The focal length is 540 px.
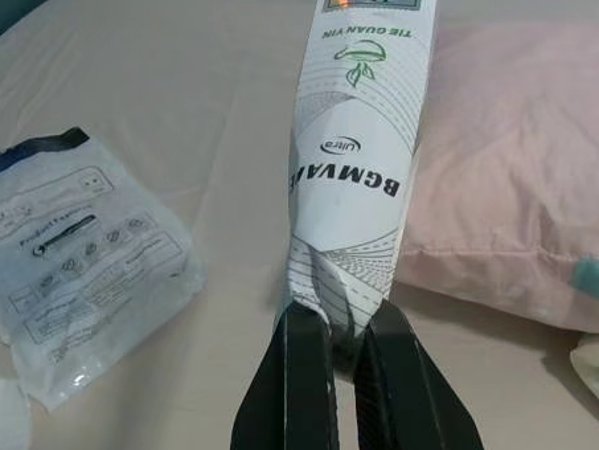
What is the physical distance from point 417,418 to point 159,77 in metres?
0.741

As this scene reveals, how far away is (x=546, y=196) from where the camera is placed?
0.357m

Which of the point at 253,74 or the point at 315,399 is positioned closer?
the point at 315,399

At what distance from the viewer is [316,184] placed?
107mm

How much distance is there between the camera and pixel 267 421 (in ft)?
0.238

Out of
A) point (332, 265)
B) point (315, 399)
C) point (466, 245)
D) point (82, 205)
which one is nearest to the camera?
point (315, 399)

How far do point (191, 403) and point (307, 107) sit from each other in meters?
0.339

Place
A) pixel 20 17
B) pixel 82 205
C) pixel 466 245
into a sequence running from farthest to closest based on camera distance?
pixel 20 17, pixel 82 205, pixel 466 245

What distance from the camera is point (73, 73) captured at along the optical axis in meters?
0.754

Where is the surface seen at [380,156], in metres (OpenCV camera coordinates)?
(0.016, -0.014, 0.111)

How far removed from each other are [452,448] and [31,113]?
732mm

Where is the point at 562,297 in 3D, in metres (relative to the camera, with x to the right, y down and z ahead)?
(0.176, 0.048, 0.365)

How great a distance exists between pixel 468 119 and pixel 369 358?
13.69 inches

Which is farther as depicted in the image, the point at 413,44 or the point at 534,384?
the point at 534,384

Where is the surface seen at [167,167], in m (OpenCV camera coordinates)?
(-0.147, -0.063, 0.605)

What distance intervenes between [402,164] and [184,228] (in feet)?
1.454

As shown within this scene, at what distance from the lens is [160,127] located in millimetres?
660

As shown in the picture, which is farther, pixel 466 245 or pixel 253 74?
pixel 253 74

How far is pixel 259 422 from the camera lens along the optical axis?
72 millimetres

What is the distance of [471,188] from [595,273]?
9.4 centimetres

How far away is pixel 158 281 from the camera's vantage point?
48.0cm

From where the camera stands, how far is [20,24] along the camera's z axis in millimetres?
836

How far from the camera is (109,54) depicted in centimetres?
78.8
